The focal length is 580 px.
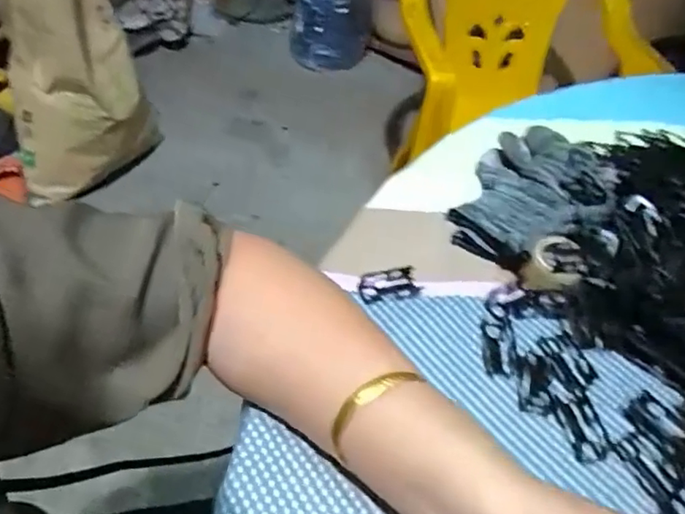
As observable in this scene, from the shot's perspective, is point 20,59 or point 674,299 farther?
point 20,59

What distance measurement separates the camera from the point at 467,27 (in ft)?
4.886

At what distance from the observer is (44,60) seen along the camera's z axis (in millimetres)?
1431

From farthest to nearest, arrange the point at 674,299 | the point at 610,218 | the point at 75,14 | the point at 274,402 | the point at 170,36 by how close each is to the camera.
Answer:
the point at 170,36, the point at 75,14, the point at 610,218, the point at 674,299, the point at 274,402

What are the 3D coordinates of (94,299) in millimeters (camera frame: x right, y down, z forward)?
(-110, 19, 258)

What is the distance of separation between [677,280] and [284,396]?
25.5 cm

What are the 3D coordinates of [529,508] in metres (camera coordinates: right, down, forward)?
(0.067, 0.090, 0.210)

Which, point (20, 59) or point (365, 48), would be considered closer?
point (20, 59)

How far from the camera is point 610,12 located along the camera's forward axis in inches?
60.45

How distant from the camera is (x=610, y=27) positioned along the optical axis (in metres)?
1.588

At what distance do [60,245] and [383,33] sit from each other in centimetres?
232.1

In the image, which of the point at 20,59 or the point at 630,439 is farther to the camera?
the point at 20,59

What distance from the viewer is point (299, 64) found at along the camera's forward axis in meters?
2.383

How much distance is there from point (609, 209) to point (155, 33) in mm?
2140

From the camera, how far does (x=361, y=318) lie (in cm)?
29.9

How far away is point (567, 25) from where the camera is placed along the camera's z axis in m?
1.621

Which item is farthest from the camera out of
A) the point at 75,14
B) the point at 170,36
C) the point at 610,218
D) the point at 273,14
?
the point at 273,14

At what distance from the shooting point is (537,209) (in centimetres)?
42.5

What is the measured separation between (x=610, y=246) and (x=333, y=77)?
2112mm

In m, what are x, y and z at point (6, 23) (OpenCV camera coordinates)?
(-0.882, -0.613, 1.536)

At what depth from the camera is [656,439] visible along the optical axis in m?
0.324

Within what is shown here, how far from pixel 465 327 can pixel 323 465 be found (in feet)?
0.429

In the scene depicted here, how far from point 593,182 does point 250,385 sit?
0.291 m
